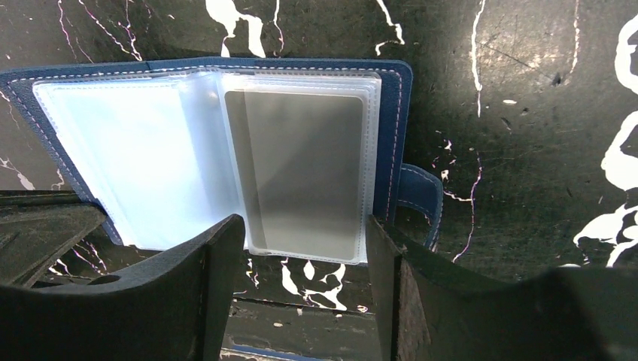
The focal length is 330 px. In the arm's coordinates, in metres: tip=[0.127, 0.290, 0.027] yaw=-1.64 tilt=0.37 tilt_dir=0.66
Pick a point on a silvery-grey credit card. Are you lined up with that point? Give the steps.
Silvery-grey credit card: at (305, 173)
Where the gripper would land: (304, 217)
Gap right in the picture ≈ 0.001 m
Gap up in the picture ≈ 0.024 m
Picture right, in the arm's axes = (cos(yaw), sin(yaw)) = (cos(-1.64), sin(-1.64)) = (-0.069, -0.998)
Picture up, in the arm's axes = (-sin(yaw), cos(yaw)) = (0.998, -0.069)
Move = gap right × picture right + gap up × picture up = 0.001 × (-0.069, -0.998) + 0.024 × (0.998, -0.069) = (0.024, -0.003) m
Goal = tip + move = (0.127, 0.290) + (0.024, -0.003) = (0.151, 0.287) m
Length of the move = √(0.024² + (-0.003)²) = 0.024 m
Lined up (within 0.02 m)? 0.024 ≥ 0.02, so no
